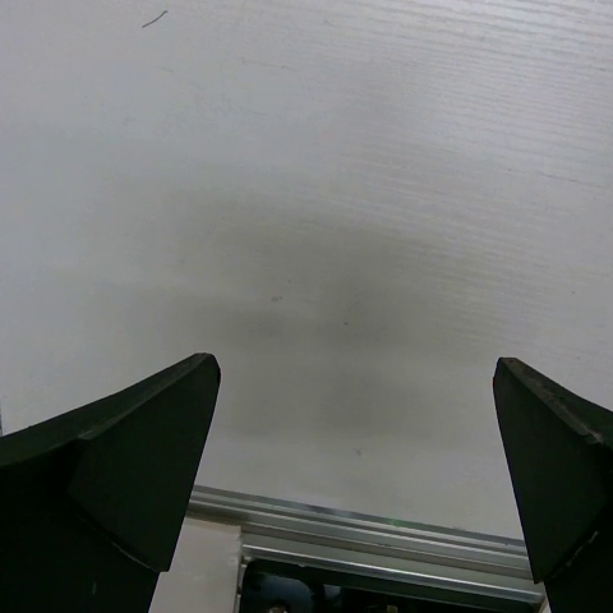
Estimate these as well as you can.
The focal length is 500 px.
**Question:** Exercise: find the lateral displacement from the fingertips to the rail at pixel (x=381, y=548).
**Answer:** Right: 12 millimetres

